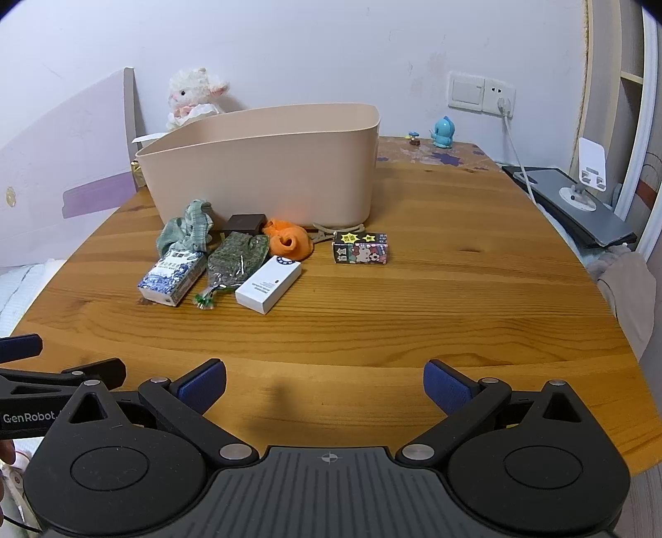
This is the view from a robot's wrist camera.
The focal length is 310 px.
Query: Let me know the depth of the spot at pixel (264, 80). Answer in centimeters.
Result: 58.5 cm
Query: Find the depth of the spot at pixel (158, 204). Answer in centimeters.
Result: 34.3 cm
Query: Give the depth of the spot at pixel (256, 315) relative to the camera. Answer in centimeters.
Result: 25.7 cm
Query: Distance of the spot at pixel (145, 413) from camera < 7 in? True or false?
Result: true
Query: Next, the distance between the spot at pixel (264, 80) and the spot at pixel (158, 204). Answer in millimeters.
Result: 453 mm
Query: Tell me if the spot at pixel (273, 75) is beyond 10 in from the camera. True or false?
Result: true
